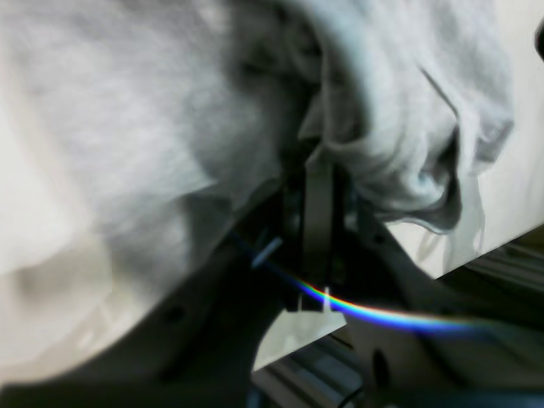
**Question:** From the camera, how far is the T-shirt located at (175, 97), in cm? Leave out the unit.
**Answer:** 14.0

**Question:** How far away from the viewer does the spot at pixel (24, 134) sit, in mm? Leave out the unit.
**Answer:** 124

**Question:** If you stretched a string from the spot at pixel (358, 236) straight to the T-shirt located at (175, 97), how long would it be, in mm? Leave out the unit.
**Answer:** 95

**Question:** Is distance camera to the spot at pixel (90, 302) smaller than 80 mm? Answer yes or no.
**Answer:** No.

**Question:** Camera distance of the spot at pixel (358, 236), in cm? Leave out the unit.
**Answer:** 8.7

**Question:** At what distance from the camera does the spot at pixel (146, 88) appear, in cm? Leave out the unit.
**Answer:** 13.5

